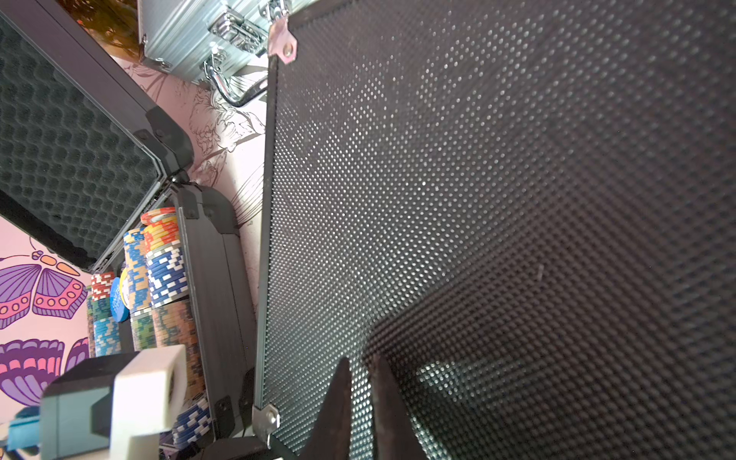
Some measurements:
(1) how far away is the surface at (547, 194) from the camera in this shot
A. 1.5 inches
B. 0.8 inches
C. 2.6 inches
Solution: C
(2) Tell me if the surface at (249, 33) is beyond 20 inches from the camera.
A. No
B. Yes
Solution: A
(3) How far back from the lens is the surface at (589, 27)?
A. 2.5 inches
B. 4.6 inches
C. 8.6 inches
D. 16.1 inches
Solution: A
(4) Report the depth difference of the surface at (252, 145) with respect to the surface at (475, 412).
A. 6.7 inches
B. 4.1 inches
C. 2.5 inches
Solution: A
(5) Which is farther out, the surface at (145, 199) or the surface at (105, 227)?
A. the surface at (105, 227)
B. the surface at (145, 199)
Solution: A
